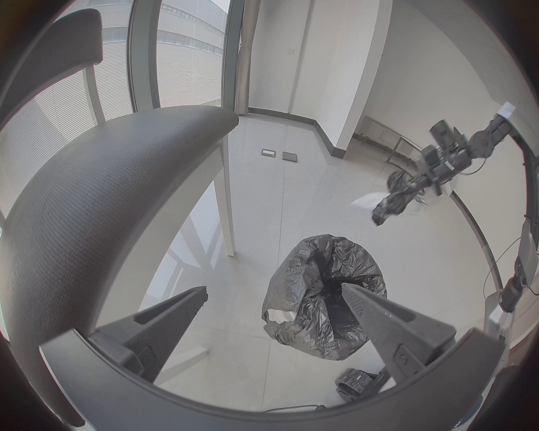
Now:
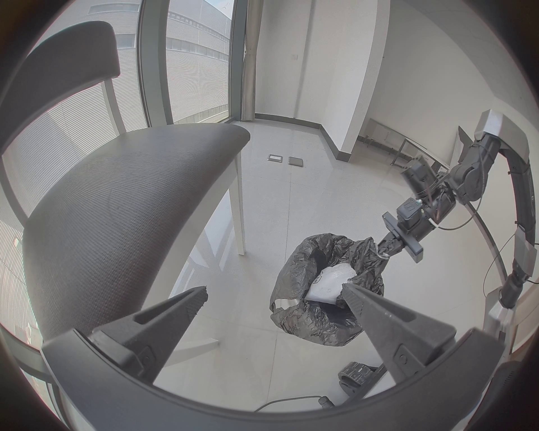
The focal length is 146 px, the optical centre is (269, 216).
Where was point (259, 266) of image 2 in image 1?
[250, 268]
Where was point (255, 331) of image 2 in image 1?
[246, 339]
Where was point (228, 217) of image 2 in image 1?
[217, 214]
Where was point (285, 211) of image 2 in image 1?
[278, 209]
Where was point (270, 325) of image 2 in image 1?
[263, 333]
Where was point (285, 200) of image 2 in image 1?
[278, 197]
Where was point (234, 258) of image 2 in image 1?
[223, 259]
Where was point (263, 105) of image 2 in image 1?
[257, 100]
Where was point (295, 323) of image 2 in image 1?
[291, 337]
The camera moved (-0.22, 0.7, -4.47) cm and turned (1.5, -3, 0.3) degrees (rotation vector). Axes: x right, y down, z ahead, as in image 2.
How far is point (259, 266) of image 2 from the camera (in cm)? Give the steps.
Match in image 1: (250, 268)
Lens distortion: small
With the camera's turn undone = (250, 268) rotated by (-1.5, 3, -0.3) degrees = (258, 272)
Parallax in y = 272 − 266 = 6 px, too small to triangulate
Depth ≈ 55.1 cm
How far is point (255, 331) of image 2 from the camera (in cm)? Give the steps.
Match in image 1: (246, 339)
Lens distortion: too large to triangulate
Depth ≈ 38.7 cm
